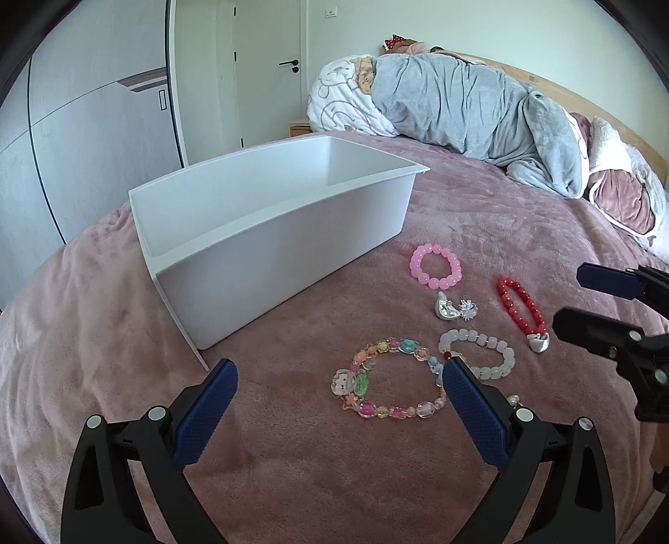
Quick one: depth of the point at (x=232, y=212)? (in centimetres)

Depth: 30.2 centimetres.

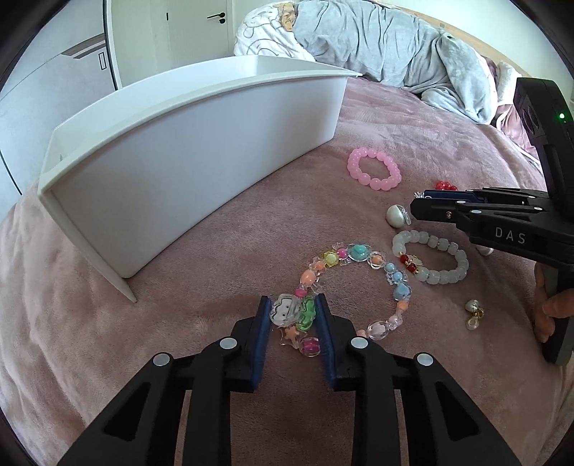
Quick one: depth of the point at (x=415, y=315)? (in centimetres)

Depth: 11.6 centimetres.

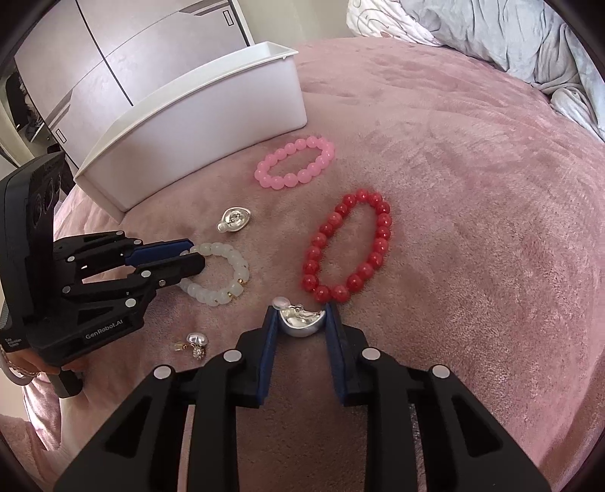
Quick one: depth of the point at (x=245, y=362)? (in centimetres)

Depth: 7.6 centimetres.

